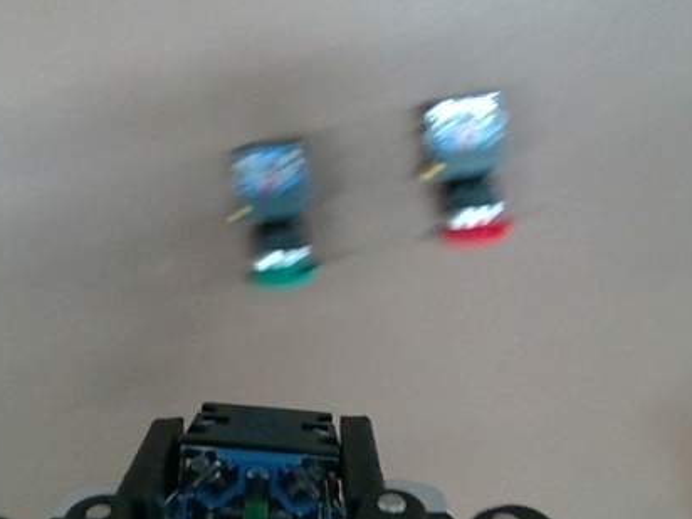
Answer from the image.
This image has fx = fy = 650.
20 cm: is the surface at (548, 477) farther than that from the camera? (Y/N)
Y
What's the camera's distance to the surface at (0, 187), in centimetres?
Maybe 37.3 cm.
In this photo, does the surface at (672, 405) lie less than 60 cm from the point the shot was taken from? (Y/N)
Y
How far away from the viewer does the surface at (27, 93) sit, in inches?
14.0 in from the camera.
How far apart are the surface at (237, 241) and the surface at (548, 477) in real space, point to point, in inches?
Just about 9.9 in.
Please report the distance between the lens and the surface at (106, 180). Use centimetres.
Its depth is about 37.1 cm.
